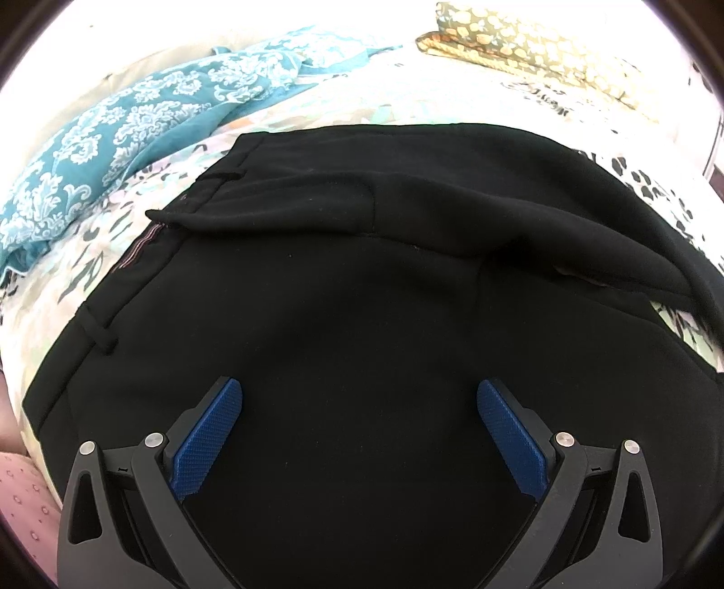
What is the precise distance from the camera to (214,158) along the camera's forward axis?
0.884 ft

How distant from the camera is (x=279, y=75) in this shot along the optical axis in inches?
15.89

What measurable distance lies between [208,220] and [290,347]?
9.9 cm

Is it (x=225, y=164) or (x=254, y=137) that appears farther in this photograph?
(x=254, y=137)

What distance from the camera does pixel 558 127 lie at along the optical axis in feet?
0.991

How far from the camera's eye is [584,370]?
85 millimetres

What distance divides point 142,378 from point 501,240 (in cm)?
17.7

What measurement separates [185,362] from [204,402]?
0.032 metres

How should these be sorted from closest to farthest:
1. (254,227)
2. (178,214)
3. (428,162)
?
(254,227)
(178,214)
(428,162)

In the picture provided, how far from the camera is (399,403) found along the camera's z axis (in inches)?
3.51

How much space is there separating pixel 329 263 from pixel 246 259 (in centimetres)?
4.3

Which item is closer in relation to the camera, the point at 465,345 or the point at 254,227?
the point at 465,345

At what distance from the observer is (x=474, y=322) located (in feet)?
0.341

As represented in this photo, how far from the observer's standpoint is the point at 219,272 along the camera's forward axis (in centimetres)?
12.5

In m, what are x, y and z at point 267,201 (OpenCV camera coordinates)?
(-0.051, -0.055, 0.144)

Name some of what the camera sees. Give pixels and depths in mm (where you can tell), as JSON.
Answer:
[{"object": "teal patterned blanket", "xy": [113, 136]}, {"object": "waistband", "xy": [136, 254], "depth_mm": 155}]

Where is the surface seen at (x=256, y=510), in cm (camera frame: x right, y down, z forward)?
(-3.6, 7.4, 7.2)

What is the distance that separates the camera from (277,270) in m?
0.121
